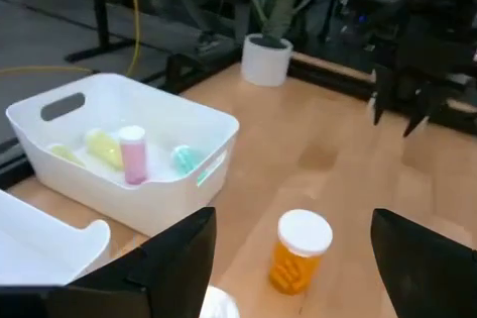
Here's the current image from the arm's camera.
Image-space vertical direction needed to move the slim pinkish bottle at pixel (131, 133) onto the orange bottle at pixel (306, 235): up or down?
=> Down
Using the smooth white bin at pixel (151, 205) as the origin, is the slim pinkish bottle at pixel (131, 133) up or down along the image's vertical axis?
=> Up
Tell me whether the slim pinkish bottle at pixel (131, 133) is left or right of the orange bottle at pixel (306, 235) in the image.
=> Left
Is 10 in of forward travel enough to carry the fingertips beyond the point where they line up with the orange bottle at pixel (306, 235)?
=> Yes
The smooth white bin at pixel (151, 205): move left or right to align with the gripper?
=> Right
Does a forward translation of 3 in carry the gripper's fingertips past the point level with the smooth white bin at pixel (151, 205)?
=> No
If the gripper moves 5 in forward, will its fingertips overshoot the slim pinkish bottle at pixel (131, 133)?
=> No
